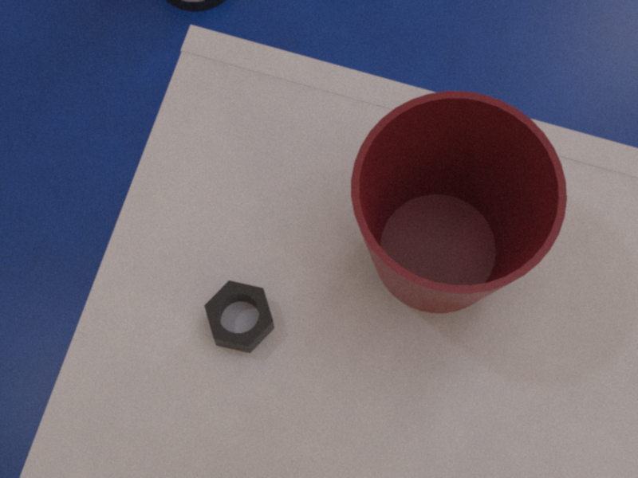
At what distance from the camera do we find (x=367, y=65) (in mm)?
817

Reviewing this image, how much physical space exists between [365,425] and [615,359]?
0.109 m

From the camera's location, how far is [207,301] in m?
0.478

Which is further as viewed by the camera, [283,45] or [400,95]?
[283,45]

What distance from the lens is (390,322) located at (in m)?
0.476

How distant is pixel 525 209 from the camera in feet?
1.462

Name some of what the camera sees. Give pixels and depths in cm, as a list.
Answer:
- nut (230,297): 46.9 cm

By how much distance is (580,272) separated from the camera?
483mm

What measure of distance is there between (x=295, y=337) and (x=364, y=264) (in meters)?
0.044

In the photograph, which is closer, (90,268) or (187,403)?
(187,403)

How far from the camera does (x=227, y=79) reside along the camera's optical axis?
20.09 inches

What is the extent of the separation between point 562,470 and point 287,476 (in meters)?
0.112

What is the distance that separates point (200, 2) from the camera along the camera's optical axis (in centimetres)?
81.8

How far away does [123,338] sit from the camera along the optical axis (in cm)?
47.3

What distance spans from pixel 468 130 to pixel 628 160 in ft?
0.321

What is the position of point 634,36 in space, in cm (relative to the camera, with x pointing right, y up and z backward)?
(23.3, 15.0, -82.5)

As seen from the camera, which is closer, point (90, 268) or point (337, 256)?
point (337, 256)

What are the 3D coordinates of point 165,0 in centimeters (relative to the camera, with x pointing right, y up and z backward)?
(-11.4, 17.8, -83.3)
